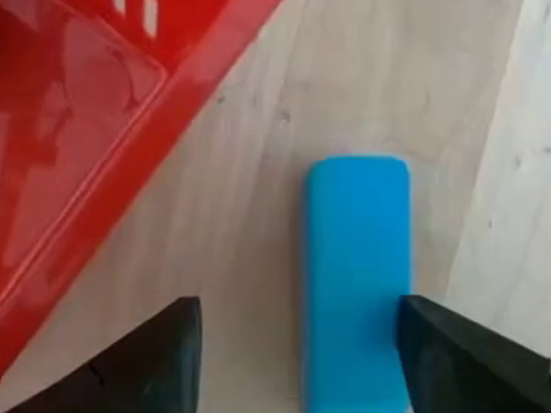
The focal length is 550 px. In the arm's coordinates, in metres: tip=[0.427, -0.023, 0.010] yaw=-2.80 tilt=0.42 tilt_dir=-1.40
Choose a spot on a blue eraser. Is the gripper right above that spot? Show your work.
Blue eraser: pixel (358, 219)
Where the gripper would land: (301, 315)
Offset right in the picture: about 0.010 m
Offset up in the picture: about 0.019 m
Picture right, in the arm's axes = (cos(yaw), sin(yaw)) = (cos(-2.80), sin(-2.80)) = (-0.942, -0.335)
Picture up, in the arm's axes = (-sin(yaw), cos(yaw)) = (0.335, -0.942)
Move = offset right * picture right + offset up * picture up = 0.010 * (-0.942, -0.335) + 0.019 * (0.335, -0.942) = (-0.003, -0.021) m
Target = tip + move = (0.427, -0.023) + (-0.003, -0.021) = (0.424, -0.044) m
Distance to move = sqrt((-0.003)^2 + (-0.021)^2) = 0.021 m
Lined up (within 0.02 m)? 0.021 >= 0.02, so no
